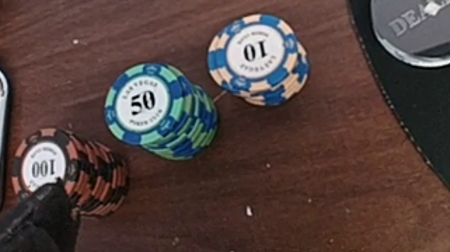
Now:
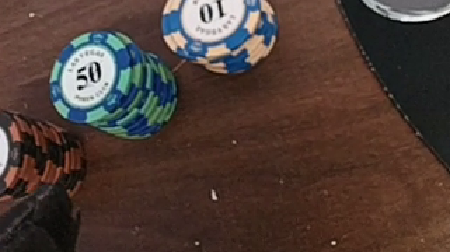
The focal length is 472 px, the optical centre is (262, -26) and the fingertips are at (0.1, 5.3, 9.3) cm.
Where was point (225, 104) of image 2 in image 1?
[260, 132]
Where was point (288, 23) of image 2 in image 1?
[318, 63]
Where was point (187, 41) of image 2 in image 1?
[232, 76]
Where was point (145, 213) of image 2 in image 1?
[185, 226]
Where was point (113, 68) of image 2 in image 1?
[167, 98]
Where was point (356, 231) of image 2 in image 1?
[373, 244]
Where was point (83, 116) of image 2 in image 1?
[138, 139]
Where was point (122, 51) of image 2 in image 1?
[174, 82]
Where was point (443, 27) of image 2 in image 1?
out of view
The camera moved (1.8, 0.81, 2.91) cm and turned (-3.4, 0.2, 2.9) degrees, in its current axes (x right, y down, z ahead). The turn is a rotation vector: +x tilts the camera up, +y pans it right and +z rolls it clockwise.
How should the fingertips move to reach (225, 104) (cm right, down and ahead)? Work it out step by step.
Same point in image 1: (260, 132)
Lens distortion: small
With the camera's turn undone = (260, 132) rotated by (3.4, -0.2, -2.9) degrees = (266, 101)
Parallax in x = 266 − 225 = 41 px
Pixels from centre = 266 − 262 = 4 px
Depth = (focal length × move right − pixels from centre × move ahead) / parallax = (472 × 1.8 − 4 × 2.91) / 41 = (849.6 − 11.64) / 41 = 837.96 / 41 = 20.4 cm
Right of the camera ≈ -1.7 cm
Down from the camera ≈ 5.8 cm
From the fingertips = (right, down, depth) − fingertips = (-1.7, 5.8, 20.4) − (0.1, 5.3, 9.3) = (-1.8, 0.5, 11.1) cm
Would the fingertips close on that exact spot? no
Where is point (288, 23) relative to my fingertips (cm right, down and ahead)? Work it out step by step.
Same point in image 1: (318, 63)
Lens distortion: small
With the camera's turn undone = (318, 63) rotated by (3.4, -0.2, -2.9) degrees = (320, 31)
Parallax in x = 320 − 288 = 32 px
Pixels from centre = 320 − 262 = 58 px
Depth = (focal length × move right − pixels from centre × move ahead) / parallax = (472 × 1.8 − 58 × 2.91) / 32 = (849.6 − 168.78) / 32 = 680.82 / 32 = 21.3 cm
Right of the camera = (x − centre x) × depth / focal length = (288 − 262) × 21.3 / 472 = 1.2 cm
Down from the camera = (y − centre y) × depth / focal length = (23 − (-26)) × 21.3 / 472 = 2.2 cm
From the fingertips = (right, down, depth) − fingertips = (1.2, 2.2, 21.3) − (0.1, 5.3, 9.3) = (1.1, -3.1, 12.0) cm
Would the fingertips close on that exact spot? no
